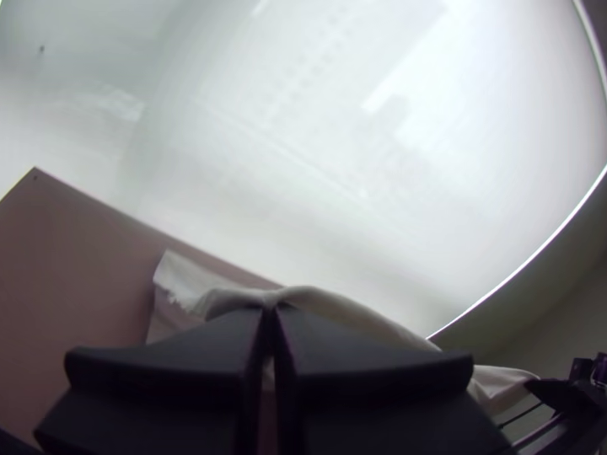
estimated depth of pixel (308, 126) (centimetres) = 55.3
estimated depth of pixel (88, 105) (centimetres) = 43.2
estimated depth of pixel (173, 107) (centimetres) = 48.1
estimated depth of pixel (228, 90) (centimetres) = 48.3
